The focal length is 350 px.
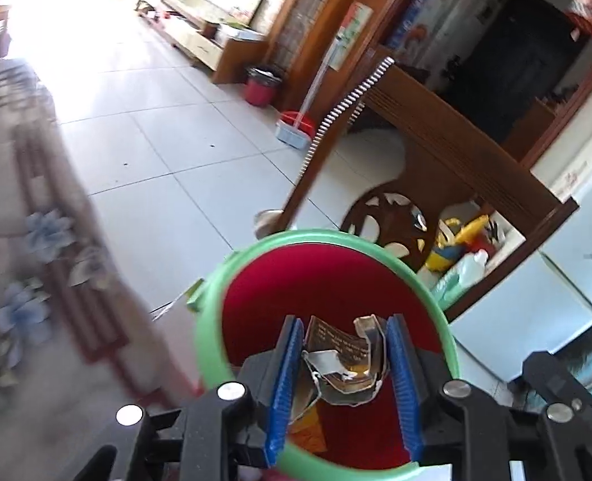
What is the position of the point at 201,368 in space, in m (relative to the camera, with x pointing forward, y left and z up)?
(0.217, 0.066, -0.086)

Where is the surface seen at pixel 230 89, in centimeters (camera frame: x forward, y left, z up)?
(237.1, 51.7, 111.1)

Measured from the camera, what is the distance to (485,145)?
0.460 meters

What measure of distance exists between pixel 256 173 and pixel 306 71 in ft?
3.083

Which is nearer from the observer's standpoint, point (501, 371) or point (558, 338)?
point (558, 338)

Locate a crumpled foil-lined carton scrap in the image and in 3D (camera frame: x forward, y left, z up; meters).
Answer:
(343,362), at (0.118, -0.016, -0.044)

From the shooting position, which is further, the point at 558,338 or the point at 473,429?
the point at 558,338

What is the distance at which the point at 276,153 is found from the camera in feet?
6.570

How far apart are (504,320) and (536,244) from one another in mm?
1087

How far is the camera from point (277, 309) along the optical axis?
38.1 centimetres

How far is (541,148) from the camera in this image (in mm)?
1464

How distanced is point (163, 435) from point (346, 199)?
192.1 cm

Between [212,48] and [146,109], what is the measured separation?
835 millimetres

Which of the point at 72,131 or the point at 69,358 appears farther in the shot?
the point at 72,131

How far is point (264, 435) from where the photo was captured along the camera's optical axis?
0.071 metres

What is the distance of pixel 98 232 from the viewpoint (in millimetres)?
319

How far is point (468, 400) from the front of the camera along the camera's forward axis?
68mm

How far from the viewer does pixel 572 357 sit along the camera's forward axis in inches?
45.69
